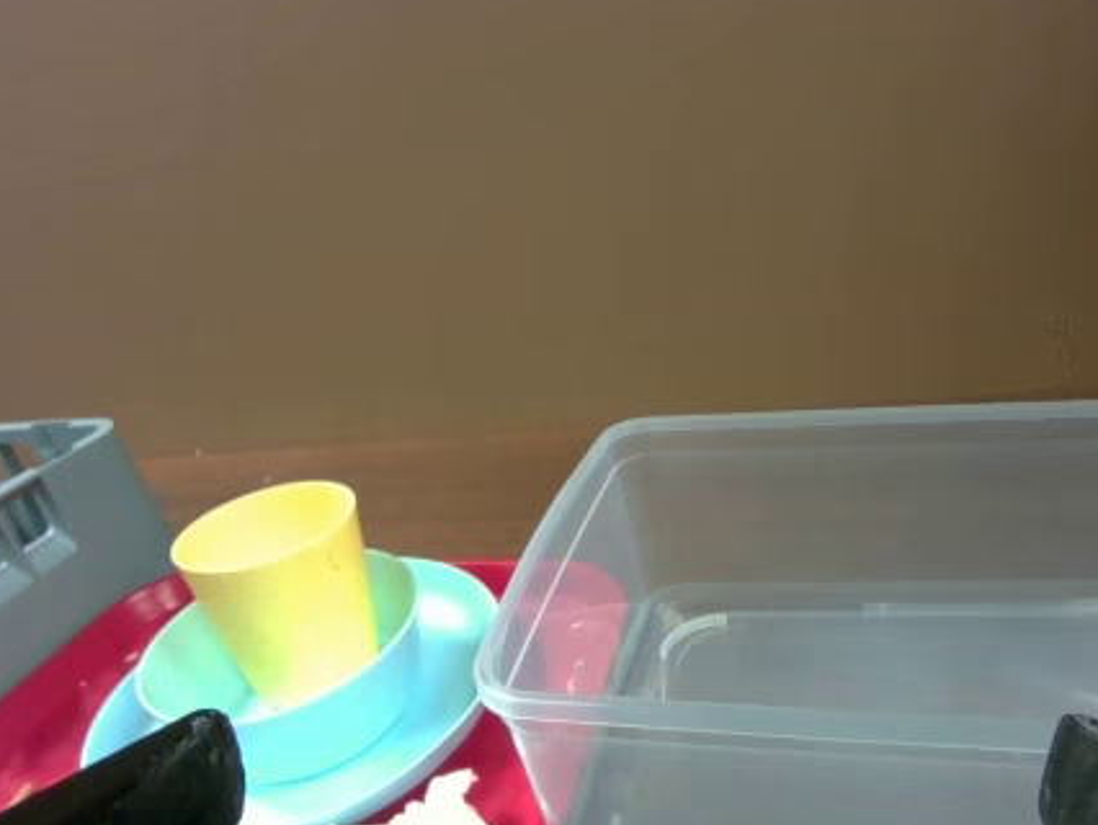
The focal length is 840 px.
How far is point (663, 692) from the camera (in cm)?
36.2
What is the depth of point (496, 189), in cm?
57.1
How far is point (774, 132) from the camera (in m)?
0.531
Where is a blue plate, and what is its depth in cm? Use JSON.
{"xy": [292, 808], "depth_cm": 32.1}
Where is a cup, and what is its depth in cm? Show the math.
Pixel: (269, 553)
Opposite edges: (214, 627), (362, 554)
Span in pixels = sqrt((362 - 214)^2 + (627 - 554)^2) = 165 px
Real span ≈ 6.5 cm
Depth = focal length * real span / span in pixels = 840 * 6.5 / 165 = 33.1 cm
